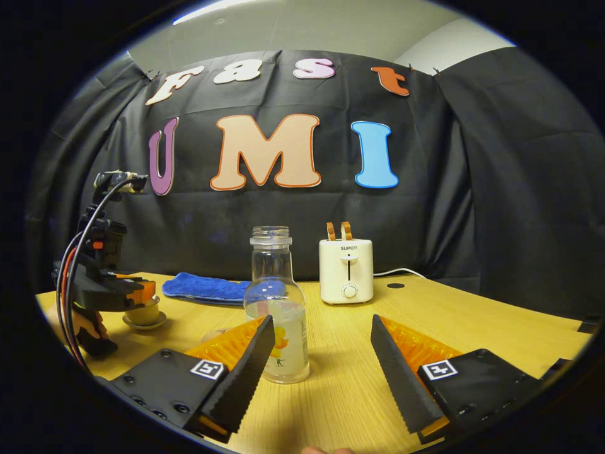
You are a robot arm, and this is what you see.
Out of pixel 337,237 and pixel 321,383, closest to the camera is pixel 321,383.
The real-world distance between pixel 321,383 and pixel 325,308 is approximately 0.27 m.
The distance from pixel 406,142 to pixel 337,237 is 0.55 m.
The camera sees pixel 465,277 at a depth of 0.59 m.
